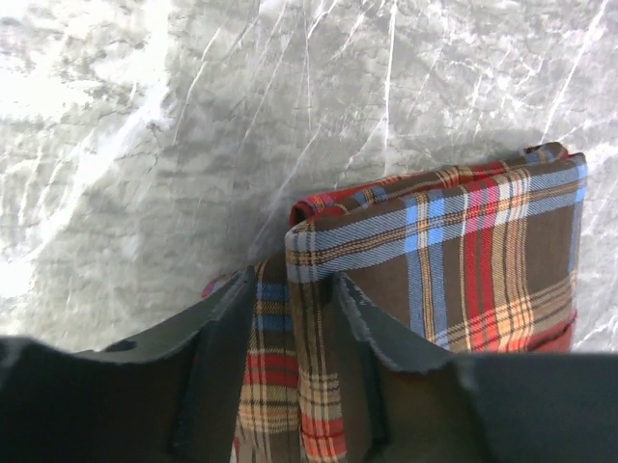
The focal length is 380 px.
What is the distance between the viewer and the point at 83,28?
13.2cm

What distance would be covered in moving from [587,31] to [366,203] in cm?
21.9

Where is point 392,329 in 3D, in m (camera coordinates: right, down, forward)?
(0.020, 0.022, 0.089)

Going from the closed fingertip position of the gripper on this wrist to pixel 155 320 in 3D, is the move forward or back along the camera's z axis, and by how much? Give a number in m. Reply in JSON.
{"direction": "forward", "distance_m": 0.021}

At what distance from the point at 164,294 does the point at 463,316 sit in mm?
142

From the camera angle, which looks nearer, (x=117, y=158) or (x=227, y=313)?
(x=227, y=313)

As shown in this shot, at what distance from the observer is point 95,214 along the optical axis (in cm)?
14.8

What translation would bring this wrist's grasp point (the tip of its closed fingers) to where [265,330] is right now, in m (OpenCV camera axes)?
(-0.012, 0.024, 0.014)

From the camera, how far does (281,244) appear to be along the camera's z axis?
0.617ft

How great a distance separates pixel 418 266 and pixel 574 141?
0.20m

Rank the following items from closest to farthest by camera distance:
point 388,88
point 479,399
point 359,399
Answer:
point 479,399 < point 359,399 < point 388,88

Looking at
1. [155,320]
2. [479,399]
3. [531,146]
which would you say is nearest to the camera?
[479,399]

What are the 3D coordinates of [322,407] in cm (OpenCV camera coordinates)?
(0.6, 7.5, 16.3)

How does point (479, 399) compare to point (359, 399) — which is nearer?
point (479, 399)

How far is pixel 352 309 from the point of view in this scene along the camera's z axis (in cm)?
10.3

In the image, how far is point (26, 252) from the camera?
14.1 centimetres

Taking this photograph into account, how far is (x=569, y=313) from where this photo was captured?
22.0 cm

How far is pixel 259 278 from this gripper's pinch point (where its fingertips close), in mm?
16

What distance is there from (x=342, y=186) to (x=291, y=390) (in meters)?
0.10

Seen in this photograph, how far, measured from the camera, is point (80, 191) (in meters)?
0.14

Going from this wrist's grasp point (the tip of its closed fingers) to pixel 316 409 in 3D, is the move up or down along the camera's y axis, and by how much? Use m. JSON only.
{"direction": "down", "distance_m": 0.059}

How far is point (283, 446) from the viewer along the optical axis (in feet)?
0.59

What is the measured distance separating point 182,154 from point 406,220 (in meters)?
0.10

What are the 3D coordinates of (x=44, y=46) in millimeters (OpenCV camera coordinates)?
(-91, -65, 129)

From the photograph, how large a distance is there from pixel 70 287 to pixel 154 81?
0.292ft

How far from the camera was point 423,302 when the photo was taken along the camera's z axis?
17.0cm

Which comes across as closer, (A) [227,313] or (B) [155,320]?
(A) [227,313]
